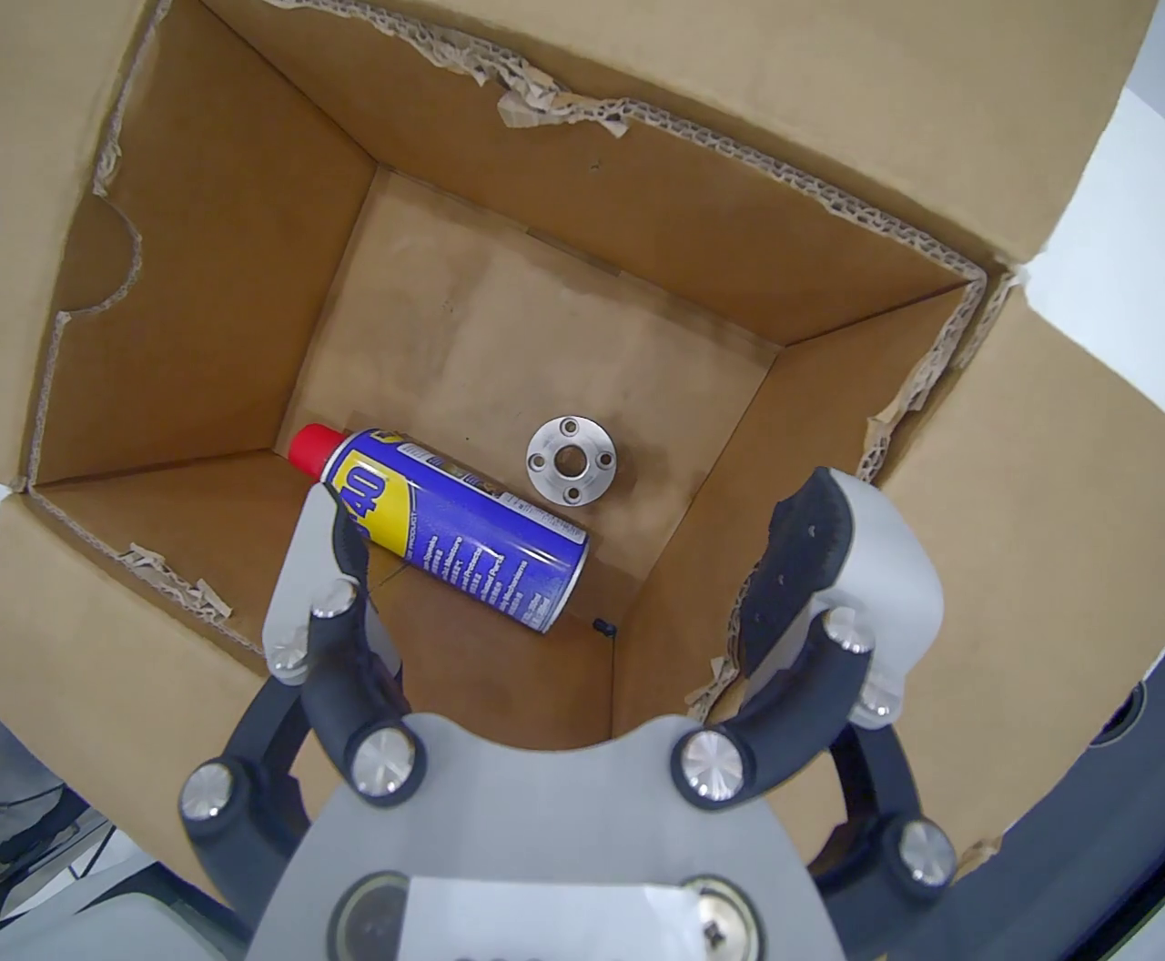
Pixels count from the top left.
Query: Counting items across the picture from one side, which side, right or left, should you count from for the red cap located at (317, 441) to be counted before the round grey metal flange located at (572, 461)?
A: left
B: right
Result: A
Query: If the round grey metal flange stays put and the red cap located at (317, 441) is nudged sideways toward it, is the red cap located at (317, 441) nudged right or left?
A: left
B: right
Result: B
